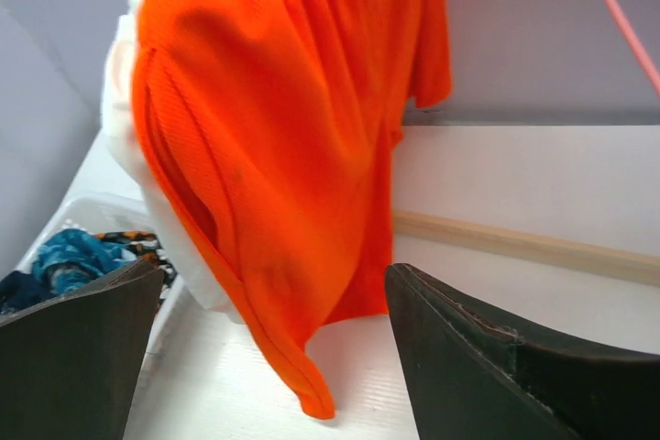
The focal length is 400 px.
Question: is the orange cloth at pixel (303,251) on the gripper's right side
Answer: Yep.

Question: How far away does the orange cloth sit from the point where this was shot? Reply in plain English.
Answer: The depth is 0.268 m.

